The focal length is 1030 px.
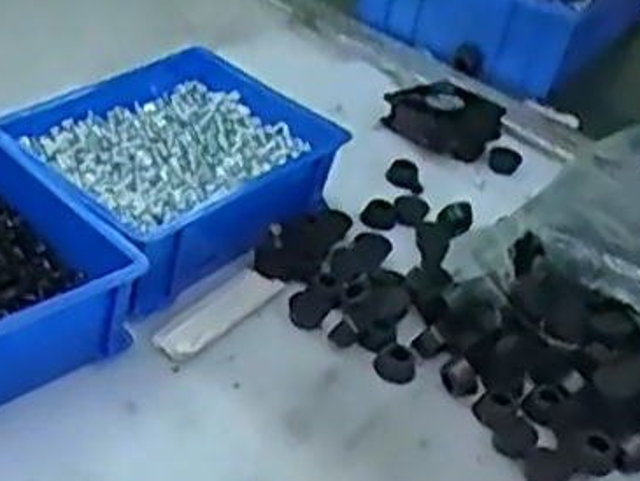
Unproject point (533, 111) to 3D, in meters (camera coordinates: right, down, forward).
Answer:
(0.176, -0.106, 0.893)

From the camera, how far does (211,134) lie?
71.2cm

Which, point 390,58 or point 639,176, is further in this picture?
point 390,58

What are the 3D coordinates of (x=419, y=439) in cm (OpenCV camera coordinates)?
(5.4, 10.8, 56.3)

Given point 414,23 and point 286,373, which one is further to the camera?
point 414,23

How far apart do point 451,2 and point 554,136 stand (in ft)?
0.51

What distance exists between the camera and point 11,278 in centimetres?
57.1

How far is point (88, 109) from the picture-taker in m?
0.67

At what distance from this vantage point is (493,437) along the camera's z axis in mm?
577

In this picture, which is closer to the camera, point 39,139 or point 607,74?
point 39,139

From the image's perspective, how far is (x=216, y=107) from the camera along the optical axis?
731mm

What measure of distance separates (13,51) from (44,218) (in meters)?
0.36

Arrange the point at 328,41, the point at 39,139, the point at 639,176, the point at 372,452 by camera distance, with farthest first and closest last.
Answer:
the point at 328,41
the point at 639,176
the point at 39,139
the point at 372,452

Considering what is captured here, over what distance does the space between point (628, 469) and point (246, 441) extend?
0.21 metres

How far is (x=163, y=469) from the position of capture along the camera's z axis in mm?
514

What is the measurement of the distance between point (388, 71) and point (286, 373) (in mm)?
406

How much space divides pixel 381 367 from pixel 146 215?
16.4 cm

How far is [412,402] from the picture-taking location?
0.59m

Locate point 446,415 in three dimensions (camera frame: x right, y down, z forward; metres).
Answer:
(0.070, 0.098, 0.585)

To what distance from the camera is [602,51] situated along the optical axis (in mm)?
1073

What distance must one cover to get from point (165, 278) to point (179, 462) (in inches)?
4.92

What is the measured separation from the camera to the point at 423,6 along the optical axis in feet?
3.14

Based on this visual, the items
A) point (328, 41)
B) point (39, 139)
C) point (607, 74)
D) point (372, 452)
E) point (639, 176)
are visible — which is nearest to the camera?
point (372, 452)
